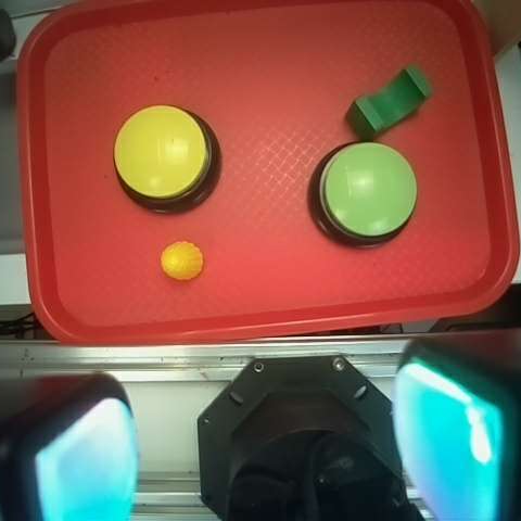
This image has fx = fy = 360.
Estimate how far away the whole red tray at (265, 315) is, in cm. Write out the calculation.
Real span ≈ 41.7 cm
Opposite edges: (20, 175), (508, 160)
Span in the image = sqrt((508 - 20)^2 + (175 - 160)^2) = 488 px
Distance from the camera = focal length * real span / span in the image = 360 * 41.7 / 488 = 30.8 cm
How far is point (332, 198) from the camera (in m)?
0.27
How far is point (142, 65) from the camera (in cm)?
30.6
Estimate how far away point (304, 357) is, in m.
0.27
